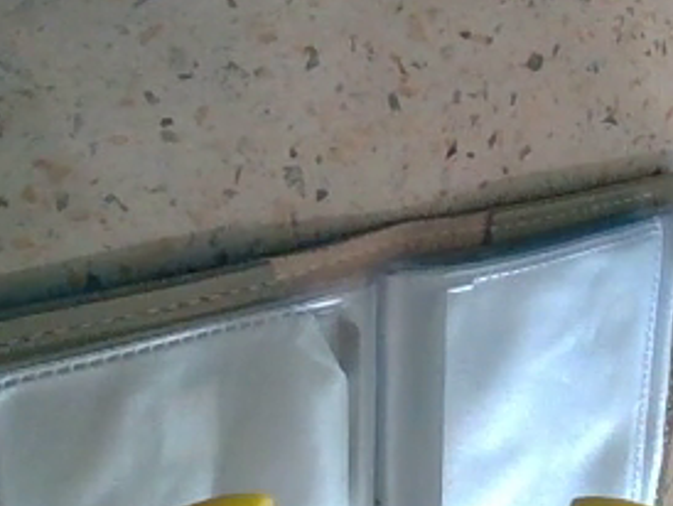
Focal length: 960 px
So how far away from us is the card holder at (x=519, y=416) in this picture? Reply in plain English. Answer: The card holder at (x=519, y=416) sits about 16.8 cm away.
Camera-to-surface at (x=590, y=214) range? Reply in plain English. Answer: 17.5 cm from the camera.
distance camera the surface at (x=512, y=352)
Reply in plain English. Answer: Close to 16.2 cm.
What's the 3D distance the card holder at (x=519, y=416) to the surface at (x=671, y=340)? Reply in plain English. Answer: That's roughly 4.4 cm.
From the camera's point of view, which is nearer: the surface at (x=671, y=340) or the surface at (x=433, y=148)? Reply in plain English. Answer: The nearer one is the surface at (x=433, y=148).
